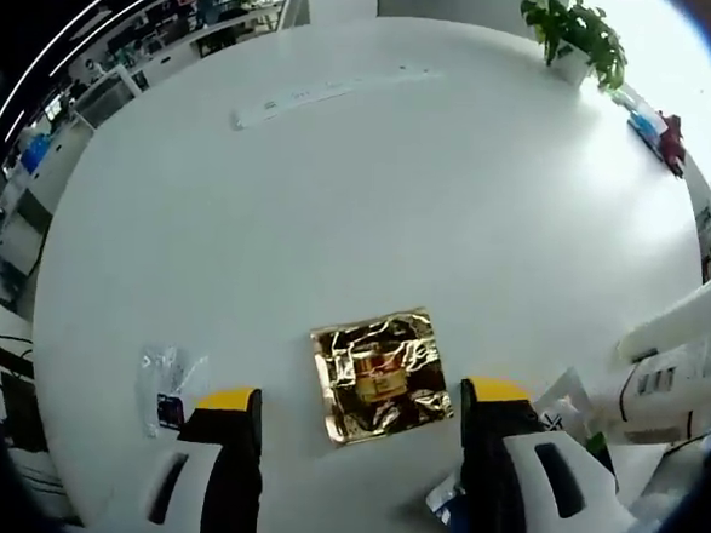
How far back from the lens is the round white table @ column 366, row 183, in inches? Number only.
7.0
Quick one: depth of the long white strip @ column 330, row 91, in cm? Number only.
24.9
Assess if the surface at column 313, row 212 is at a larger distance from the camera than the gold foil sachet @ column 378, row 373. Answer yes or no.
Yes
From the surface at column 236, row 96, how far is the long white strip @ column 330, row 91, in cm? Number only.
13.8
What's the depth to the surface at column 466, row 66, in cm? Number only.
31.1
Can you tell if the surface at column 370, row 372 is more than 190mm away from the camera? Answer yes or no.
No
